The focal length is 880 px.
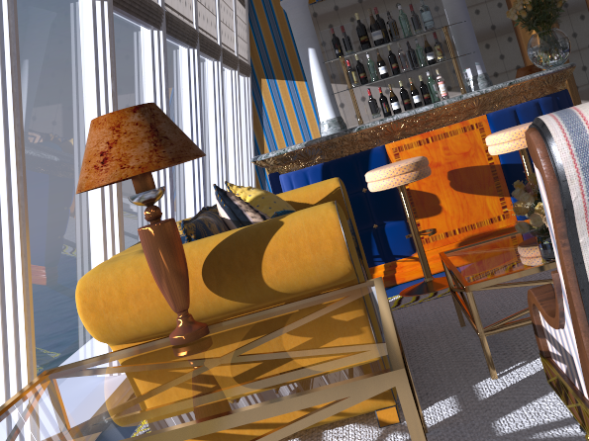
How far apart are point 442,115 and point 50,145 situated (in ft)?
59.4

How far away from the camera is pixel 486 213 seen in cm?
581

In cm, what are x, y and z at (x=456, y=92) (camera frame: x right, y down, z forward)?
(131, -104, 713)

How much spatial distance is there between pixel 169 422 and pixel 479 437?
1022 millimetres

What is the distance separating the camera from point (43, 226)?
71.8 feet

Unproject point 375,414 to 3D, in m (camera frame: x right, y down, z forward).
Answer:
(0.30, 0.73, 3.38)

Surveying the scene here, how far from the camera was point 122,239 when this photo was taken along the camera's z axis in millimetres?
5001

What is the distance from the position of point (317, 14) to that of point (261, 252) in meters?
9.68

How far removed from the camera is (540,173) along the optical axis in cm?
173

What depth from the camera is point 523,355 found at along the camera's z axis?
357 centimetres

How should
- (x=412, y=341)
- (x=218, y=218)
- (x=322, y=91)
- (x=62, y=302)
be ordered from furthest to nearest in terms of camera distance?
(x=62, y=302)
(x=322, y=91)
(x=412, y=341)
(x=218, y=218)

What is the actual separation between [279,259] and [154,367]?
122 cm

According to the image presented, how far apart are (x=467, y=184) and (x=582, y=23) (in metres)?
7.26

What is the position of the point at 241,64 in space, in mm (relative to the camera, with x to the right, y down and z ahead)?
(-679, -1978, 11030)

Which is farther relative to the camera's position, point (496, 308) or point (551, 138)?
point (496, 308)

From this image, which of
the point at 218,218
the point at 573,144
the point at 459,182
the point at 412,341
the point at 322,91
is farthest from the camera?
the point at 322,91

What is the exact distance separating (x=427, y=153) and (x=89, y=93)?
2.55 metres

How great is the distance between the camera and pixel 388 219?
576cm

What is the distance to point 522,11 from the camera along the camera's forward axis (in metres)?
5.93

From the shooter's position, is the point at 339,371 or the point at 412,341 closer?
the point at 339,371

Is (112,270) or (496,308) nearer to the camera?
(112,270)

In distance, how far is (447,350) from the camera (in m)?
3.94

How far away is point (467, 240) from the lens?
228 inches
